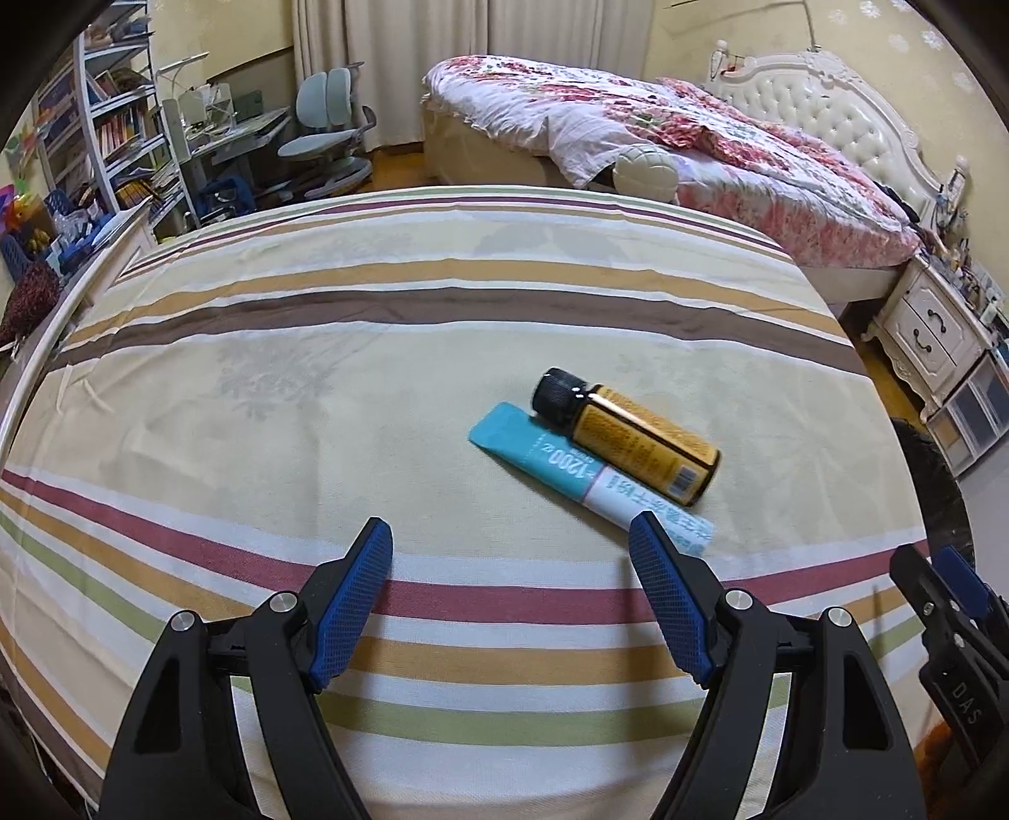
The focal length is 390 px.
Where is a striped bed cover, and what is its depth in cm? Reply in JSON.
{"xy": [314, 378], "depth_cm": 16.5}
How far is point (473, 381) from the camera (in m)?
0.164
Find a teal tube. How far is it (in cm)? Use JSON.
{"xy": [567, 470], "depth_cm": 13.2}
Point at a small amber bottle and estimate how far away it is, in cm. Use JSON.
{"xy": [630, 438], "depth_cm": 12.8}
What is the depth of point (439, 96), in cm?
103.3
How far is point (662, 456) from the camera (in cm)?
12.3
